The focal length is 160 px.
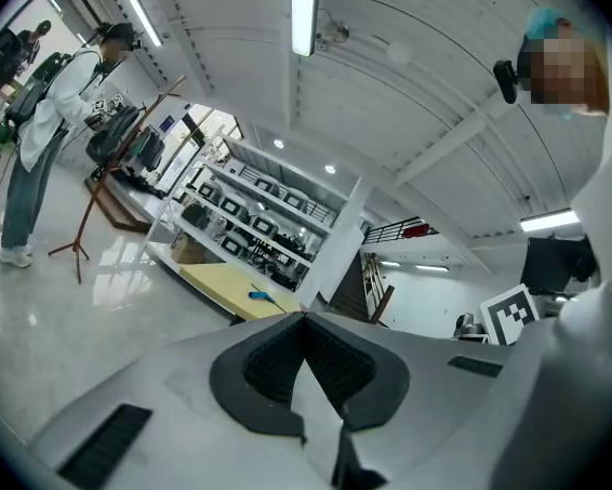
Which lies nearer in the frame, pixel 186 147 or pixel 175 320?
pixel 175 320

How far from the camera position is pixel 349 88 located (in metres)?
1.356

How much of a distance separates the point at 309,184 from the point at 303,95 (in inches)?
51.53

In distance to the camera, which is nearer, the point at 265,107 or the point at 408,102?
the point at 408,102

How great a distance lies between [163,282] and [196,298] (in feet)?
1.334

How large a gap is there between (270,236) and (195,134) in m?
5.661

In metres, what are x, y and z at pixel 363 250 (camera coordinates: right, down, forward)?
(2.665, 0.266, 7.323)

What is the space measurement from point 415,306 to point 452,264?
1.680m

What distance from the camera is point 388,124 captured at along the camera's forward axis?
1582 millimetres

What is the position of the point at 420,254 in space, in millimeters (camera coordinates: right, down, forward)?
(3731, 363, 4763)

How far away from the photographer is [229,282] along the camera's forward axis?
31.16 inches

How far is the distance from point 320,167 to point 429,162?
5.113 meters

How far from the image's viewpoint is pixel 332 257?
216.2cm

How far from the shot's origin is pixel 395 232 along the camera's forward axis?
5847mm

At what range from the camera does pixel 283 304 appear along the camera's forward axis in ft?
3.122

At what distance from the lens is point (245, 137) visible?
683.7 cm

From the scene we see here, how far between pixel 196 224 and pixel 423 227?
5.707 metres

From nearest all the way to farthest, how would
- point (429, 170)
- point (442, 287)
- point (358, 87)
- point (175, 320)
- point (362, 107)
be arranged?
1. point (175, 320)
2. point (358, 87)
3. point (362, 107)
4. point (429, 170)
5. point (442, 287)

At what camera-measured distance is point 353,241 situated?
14.094 feet

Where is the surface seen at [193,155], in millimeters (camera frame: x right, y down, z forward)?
(-4232, -3314, 4815)

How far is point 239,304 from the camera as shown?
2.073 feet

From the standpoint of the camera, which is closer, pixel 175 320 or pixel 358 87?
pixel 175 320

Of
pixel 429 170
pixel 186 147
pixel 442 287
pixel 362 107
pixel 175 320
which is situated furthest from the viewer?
pixel 186 147
